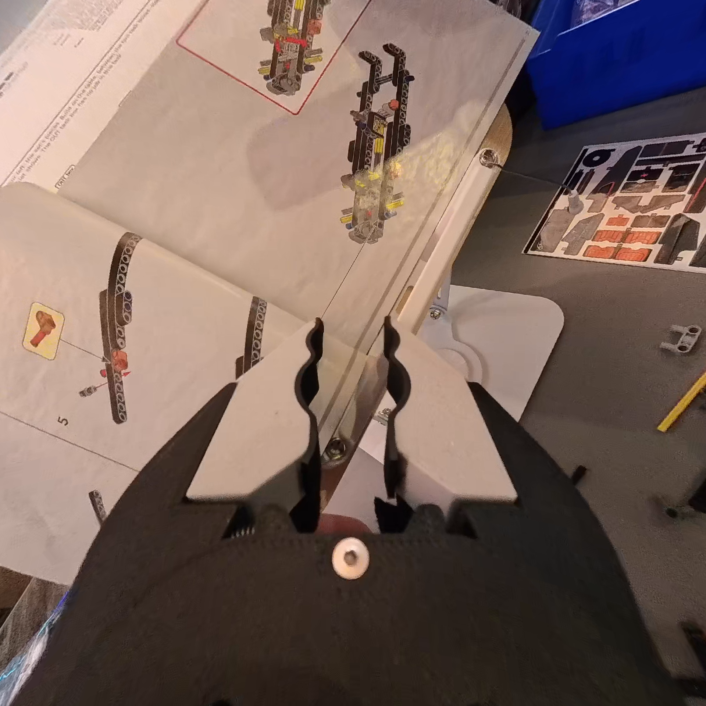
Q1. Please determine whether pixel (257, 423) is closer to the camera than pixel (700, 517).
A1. Yes

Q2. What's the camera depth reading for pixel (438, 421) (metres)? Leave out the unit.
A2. 0.080

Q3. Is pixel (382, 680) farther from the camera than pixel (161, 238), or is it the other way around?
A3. pixel (161, 238)

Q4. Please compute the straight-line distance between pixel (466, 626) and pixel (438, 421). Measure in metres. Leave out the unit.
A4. 0.043

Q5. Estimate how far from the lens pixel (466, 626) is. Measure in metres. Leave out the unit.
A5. 0.042

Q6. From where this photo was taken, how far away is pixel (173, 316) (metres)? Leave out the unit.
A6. 0.142

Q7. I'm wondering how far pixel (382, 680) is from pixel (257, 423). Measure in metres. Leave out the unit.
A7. 0.056

